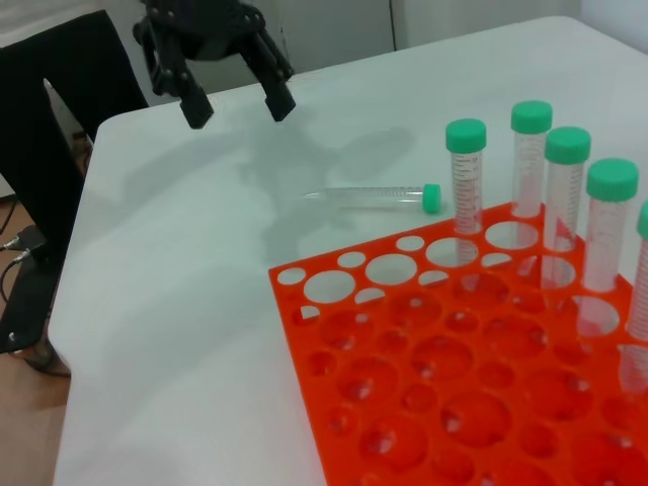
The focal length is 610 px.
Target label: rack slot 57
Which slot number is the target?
The target is rack slot 57.
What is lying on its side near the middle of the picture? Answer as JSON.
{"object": "clear tube with a green cap"}
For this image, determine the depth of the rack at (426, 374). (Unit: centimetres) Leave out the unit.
30.0
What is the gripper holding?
The gripper isn't holding anything.
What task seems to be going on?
Placing tubes in a rack
